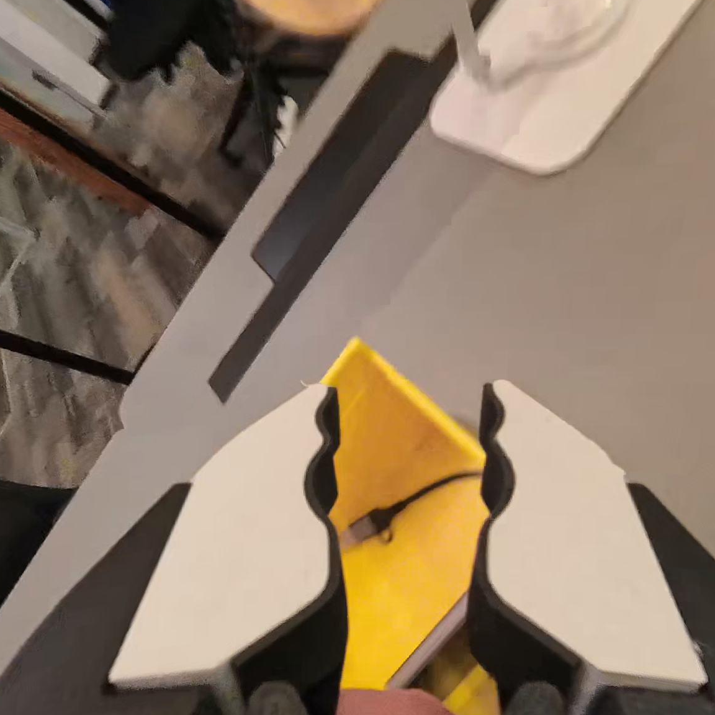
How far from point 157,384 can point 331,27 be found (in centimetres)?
45.8

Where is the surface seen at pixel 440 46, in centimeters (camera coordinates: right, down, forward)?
(8.1, -27.9, 50.0)

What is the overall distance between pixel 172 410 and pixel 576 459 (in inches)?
22.10

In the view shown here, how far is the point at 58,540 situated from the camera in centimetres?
68.3

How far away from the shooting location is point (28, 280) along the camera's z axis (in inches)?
140.38

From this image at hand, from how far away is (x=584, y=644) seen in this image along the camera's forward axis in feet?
0.187

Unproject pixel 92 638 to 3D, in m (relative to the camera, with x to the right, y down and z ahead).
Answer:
(-0.034, 0.037, 0.065)

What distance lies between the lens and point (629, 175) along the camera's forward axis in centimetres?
32.6

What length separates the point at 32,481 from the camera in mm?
2549

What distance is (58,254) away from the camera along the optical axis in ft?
11.046

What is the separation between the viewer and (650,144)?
324mm

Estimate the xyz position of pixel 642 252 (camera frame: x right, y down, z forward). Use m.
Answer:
(0.175, -0.062, 0.301)

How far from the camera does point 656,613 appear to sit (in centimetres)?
6.0

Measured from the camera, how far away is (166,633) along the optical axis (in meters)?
0.065

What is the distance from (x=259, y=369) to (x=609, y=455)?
34.3cm
